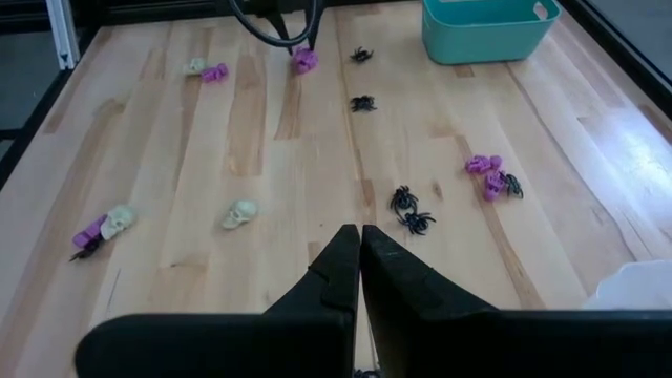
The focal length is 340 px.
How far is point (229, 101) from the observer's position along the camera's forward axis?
16.48 inches

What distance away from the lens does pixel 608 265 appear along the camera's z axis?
0.915 feet

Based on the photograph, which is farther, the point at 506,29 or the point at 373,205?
the point at 506,29

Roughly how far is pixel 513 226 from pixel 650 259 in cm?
10.7

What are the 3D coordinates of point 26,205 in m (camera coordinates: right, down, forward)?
(-0.307, 0.018, 0.338)

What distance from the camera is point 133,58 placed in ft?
1.580

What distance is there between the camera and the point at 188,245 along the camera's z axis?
1.005ft

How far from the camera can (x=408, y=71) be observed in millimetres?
437

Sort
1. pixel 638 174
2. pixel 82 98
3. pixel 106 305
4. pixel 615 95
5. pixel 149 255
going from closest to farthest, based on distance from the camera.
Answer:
1. pixel 106 305
2. pixel 149 255
3. pixel 638 174
4. pixel 615 95
5. pixel 82 98

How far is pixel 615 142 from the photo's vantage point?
1.165 feet

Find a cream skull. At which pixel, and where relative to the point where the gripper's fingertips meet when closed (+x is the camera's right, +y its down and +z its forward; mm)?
(240,213), offset (-95, 5, 201)

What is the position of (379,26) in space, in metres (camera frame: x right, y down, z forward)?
(0.067, -0.237, 0.503)

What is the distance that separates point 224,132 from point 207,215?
0.109 m

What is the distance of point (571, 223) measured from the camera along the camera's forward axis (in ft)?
0.994

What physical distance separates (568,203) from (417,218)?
14.3cm

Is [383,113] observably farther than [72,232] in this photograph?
Yes

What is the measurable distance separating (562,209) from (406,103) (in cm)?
19.4

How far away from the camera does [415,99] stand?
1.335 feet
